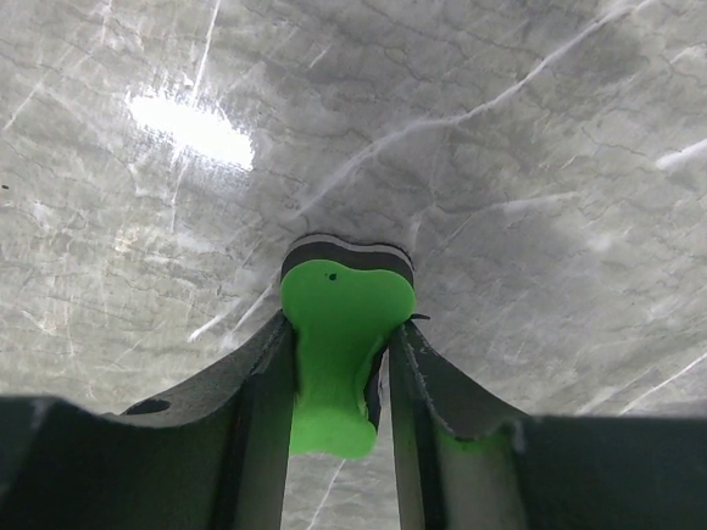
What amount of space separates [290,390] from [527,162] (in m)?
0.09

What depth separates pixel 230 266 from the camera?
0.14 metres

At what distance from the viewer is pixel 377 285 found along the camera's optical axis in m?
0.13

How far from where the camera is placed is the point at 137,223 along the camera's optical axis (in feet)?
0.45

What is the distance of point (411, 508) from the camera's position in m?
0.10

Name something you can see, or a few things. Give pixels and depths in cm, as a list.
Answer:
- eraser [339,335]: 13.2 cm

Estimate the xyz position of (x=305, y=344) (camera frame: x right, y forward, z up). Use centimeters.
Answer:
(-1.3, 13.3, -2.2)

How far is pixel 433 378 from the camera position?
93mm

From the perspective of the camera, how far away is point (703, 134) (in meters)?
0.12

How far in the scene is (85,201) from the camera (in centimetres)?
13.2

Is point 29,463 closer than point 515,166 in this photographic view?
Yes

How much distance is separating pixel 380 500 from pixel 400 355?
110 millimetres

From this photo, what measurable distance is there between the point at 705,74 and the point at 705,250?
0.05m

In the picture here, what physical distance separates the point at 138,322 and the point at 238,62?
0.09 meters

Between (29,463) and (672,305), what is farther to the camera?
(672,305)

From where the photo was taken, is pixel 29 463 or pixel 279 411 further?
pixel 279 411

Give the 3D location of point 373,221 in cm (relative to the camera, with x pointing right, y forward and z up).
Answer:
(0.6, 13.6, 1.3)

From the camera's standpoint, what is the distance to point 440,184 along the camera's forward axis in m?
0.13
